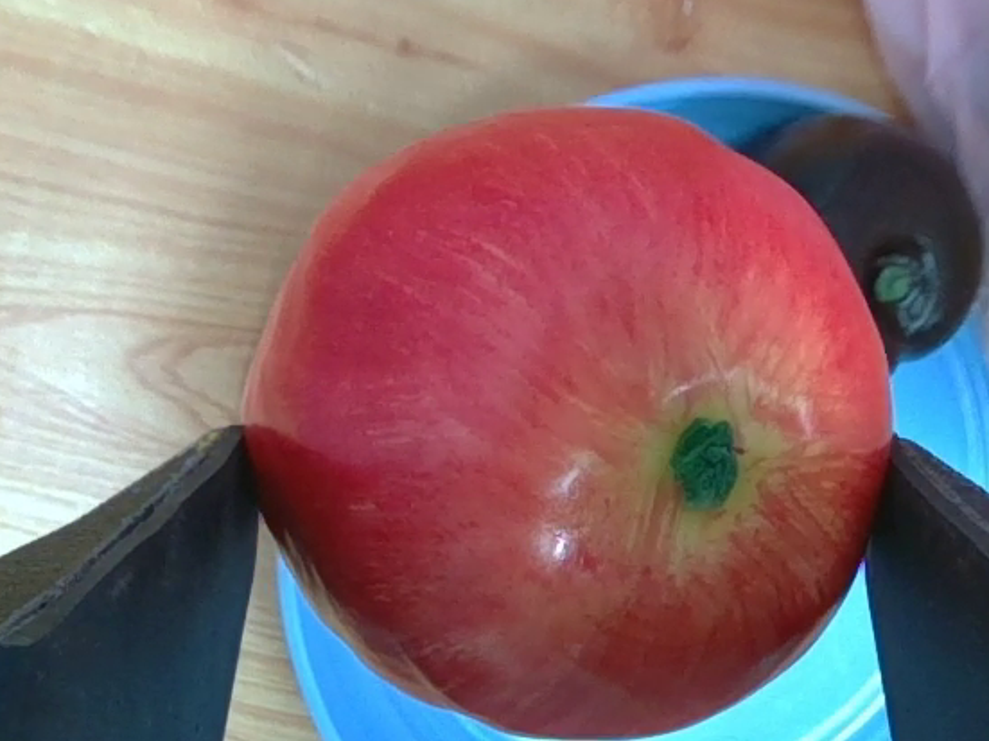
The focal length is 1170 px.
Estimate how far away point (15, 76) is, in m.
0.25
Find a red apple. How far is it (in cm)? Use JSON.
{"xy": [566, 397], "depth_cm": 11.3}
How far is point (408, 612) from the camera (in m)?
0.12
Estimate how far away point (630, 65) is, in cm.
28.2
